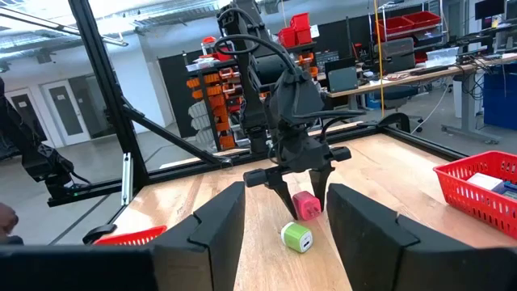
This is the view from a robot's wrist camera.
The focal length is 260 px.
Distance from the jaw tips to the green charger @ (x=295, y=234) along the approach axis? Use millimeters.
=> Roughly 198 mm
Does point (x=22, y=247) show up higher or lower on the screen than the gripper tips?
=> Lower
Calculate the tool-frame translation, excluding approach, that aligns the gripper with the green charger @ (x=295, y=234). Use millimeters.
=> Right 37 mm; down 181 mm
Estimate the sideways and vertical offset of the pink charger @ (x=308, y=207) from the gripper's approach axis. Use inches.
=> Right 2.6 in; down 7.0 in
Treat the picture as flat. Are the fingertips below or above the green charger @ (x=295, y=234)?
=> Above
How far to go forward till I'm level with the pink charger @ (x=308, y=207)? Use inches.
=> Roughly 10.3 in
